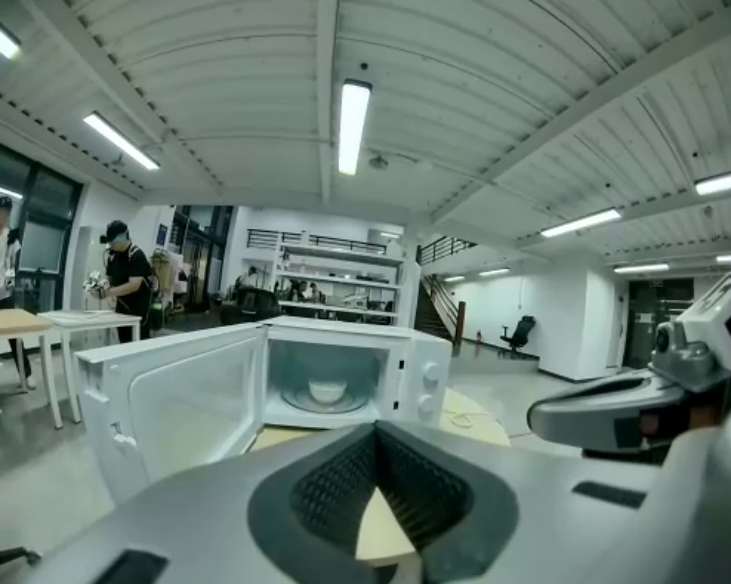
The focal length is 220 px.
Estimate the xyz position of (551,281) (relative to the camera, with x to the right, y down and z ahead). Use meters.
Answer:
(4.243, -0.333, 4.255)

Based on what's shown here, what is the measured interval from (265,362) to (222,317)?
121.8 centimetres

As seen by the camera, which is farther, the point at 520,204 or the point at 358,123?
the point at 520,204

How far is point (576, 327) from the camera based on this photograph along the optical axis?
11.570 ft

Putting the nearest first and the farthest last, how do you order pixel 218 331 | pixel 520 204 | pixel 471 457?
pixel 471 457 → pixel 218 331 → pixel 520 204

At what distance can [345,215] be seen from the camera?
3.835m

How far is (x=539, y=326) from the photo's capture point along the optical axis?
438.1 centimetres

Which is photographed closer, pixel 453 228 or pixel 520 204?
pixel 520 204

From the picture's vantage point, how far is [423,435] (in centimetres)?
8.1

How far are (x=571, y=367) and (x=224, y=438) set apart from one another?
5632 mm

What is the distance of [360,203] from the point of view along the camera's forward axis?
384.4cm

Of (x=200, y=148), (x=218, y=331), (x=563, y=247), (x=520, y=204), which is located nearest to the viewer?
(x=218, y=331)

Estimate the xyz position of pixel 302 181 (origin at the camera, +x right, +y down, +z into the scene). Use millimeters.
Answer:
(-969, -1731, 3275)

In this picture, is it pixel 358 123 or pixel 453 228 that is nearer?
pixel 358 123

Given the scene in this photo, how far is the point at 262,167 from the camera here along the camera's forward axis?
2.917 m

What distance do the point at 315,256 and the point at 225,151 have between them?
203.8 centimetres

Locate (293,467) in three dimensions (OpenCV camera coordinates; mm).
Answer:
(-25, 58, 60)

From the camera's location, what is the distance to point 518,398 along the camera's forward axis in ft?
8.623

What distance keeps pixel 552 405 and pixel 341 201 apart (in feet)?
13.380

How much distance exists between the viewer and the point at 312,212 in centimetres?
380.2

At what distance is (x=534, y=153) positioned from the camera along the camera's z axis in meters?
1.744

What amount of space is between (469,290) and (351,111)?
5210mm

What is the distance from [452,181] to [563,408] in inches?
133.49
